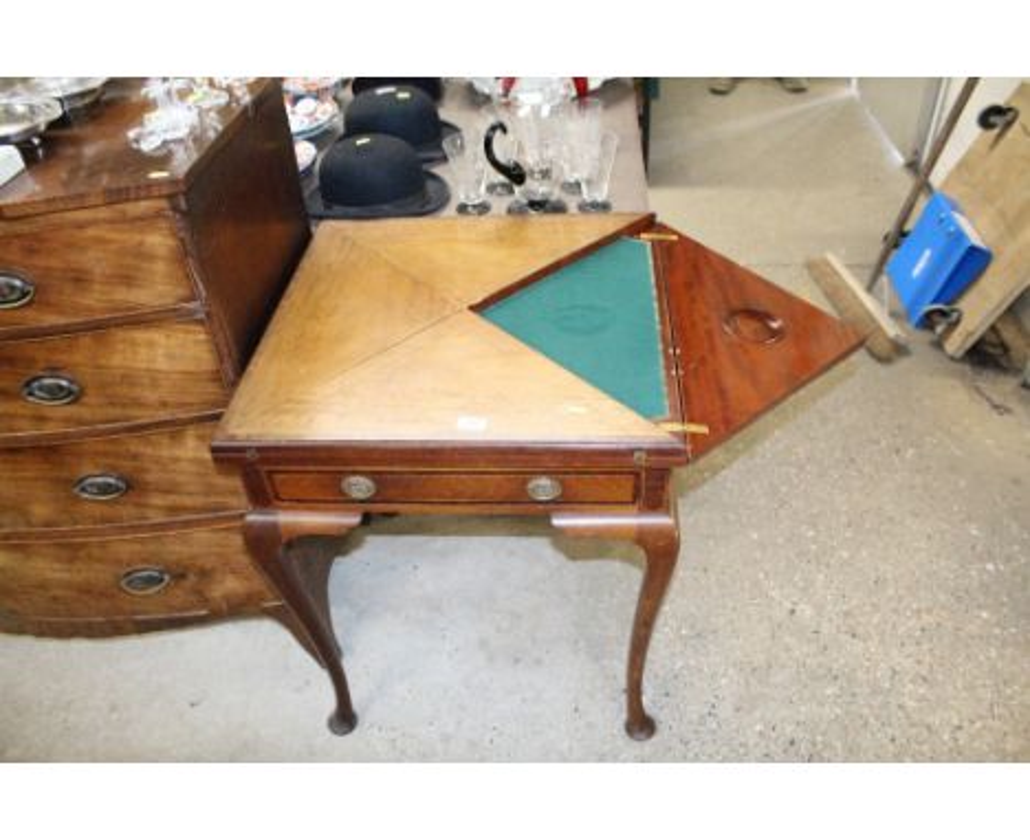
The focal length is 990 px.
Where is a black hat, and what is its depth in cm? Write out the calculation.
Position in the image: (375, 181)
Edges: (320, 179), (445, 183)
Apparent span = sqrt((445 - 320)**2 + (183 - 179)**2) = 125 px
Actual span ~ 23.4 cm
Depth = focal length * actual span / apparent span = 990 * 23.4 / 125 = 185.3 cm
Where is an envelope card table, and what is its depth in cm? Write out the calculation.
Position in the image: (502, 390)
Edges: (216, 456), (841, 324)
Apparent span = sqrt((841 - 216)**2 + (456 - 324)**2) = 639 px
Actual span ~ 92.5 cm
Depth = focal length * actual span / apparent span = 990 * 92.5 / 639 = 143.3 cm
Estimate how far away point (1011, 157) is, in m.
2.386
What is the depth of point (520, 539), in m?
2.100
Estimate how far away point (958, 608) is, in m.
1.902
